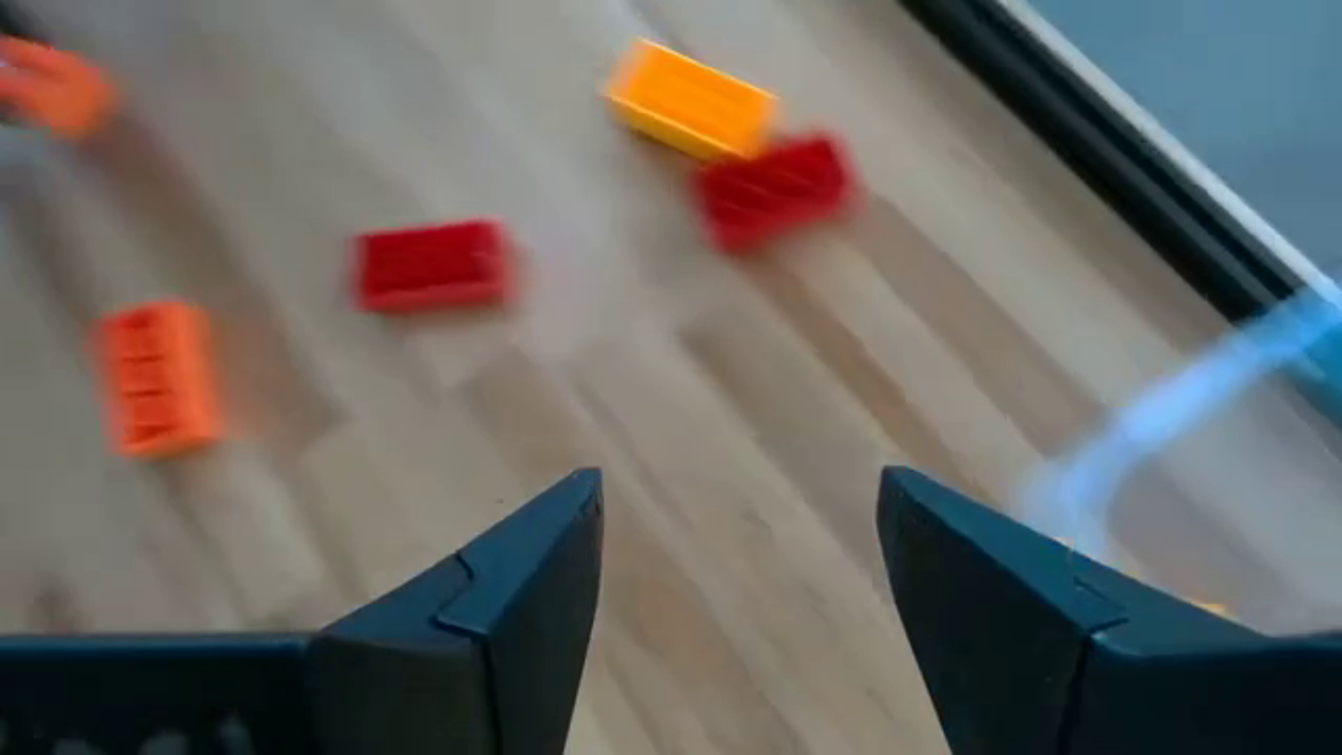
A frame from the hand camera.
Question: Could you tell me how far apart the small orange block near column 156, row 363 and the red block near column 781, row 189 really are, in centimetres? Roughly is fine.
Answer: Approximately 28 centimetres.

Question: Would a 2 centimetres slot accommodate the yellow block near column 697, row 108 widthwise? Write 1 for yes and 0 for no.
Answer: 0

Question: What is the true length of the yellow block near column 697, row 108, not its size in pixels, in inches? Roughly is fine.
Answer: Approximately 3 inches.

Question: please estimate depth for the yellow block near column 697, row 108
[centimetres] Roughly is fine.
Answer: Approximately 30 centimetres.

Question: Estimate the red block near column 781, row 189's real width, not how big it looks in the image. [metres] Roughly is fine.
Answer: Approximately 0.03 metres.

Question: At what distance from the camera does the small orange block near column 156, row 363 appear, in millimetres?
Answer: Approximately 295 millimetres.

